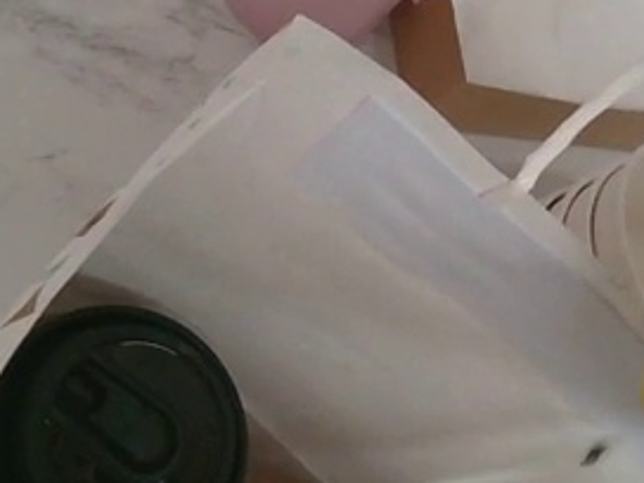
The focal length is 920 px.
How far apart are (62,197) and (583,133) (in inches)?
13.15

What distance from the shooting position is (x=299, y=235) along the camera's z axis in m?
0.251

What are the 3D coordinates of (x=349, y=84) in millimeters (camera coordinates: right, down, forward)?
(6, -33, 196)

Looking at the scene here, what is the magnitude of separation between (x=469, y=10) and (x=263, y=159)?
1.117ft

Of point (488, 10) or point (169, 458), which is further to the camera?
point (488, 10)

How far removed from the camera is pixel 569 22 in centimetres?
58.1

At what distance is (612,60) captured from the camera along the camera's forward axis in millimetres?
588

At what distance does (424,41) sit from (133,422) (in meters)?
0.326

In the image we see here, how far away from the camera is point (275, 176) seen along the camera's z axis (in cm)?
23.0

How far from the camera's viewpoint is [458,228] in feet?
0.713

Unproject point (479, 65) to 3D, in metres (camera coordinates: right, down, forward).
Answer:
(0.087, -0.097, 0.521)

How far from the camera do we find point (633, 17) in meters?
0.610

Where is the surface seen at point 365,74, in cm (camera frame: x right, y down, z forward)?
(0.9, -3.4, 19.3)

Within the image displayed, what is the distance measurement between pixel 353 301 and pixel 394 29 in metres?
0.330

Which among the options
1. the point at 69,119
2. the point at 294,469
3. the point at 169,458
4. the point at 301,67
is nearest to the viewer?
the point at 301,67

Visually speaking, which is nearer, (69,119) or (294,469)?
(294,469)

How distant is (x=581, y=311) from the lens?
0.219 m

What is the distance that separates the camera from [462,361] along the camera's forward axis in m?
0.264

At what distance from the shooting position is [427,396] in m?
0.290

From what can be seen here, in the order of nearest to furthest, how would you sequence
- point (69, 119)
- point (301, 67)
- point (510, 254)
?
point (301, 67)
point (510, 254)
point (69, 119)

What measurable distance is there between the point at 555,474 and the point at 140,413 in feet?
0.429

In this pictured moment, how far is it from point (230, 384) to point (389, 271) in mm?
97
